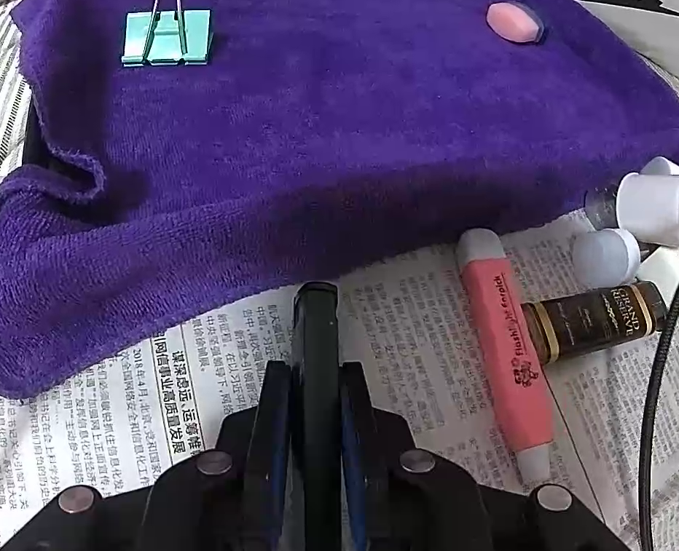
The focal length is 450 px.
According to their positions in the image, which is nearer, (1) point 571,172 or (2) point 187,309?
(2) point 187,309

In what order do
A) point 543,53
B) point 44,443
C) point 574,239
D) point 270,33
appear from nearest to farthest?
point 44,443 → point 574,239 → point 270,33 → point 543,53

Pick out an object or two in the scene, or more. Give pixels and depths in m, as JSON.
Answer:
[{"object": "black tube", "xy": [316, 339], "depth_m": 0.115}, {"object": "towel", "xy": [318, 120], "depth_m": 0.173}]

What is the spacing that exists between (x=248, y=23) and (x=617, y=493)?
0.266 m

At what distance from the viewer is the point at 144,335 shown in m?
0.123

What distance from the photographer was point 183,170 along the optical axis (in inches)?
5.98

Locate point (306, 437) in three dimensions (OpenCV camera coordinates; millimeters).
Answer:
(-7, 37, 99)

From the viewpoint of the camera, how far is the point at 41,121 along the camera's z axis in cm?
11.8

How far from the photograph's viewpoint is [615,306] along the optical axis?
0.148 m

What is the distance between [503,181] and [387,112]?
70 mm

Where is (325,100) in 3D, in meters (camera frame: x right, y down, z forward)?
(-0.005, -0.074, 0.180)

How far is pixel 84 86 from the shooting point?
0.151m

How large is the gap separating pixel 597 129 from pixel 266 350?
0.213m

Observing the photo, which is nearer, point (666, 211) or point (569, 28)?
point (666, 211)

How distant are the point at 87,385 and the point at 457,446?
0.112 meters

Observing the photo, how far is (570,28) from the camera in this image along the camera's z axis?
9.79 inches

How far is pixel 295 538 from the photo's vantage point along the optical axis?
0.327ft

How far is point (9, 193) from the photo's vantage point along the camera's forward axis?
96mm
